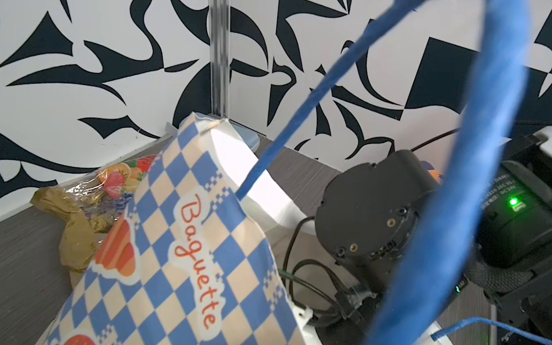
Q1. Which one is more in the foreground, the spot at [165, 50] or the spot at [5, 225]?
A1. The spot at [5, 225]

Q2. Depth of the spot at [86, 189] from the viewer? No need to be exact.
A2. 0.50 metres

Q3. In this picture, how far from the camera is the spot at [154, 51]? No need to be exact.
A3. 0.69 metres

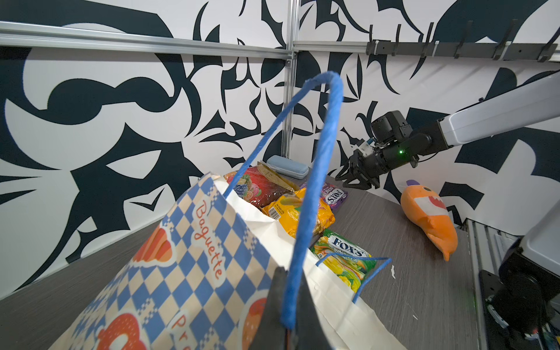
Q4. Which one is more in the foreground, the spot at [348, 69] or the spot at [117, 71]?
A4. The spot at [117, 71]

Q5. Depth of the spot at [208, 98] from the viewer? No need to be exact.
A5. 0.60 metres

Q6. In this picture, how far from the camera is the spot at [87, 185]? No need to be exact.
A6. 0.43 metres

